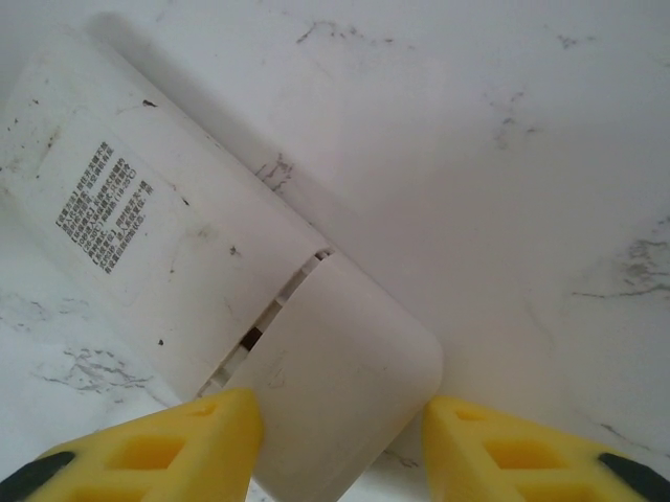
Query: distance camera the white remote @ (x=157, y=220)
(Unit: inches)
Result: ~3.8 inches
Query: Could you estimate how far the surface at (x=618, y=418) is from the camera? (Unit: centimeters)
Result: ~8.5 centimeters
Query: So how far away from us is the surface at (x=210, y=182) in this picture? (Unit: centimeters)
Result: ~9.4 centimeters
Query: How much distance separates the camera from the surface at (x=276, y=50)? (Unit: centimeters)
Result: ~10.4 centimeters
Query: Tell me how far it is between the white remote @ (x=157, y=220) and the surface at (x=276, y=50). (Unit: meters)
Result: ~0.052 meters
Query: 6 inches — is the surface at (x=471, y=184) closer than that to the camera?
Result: Yes
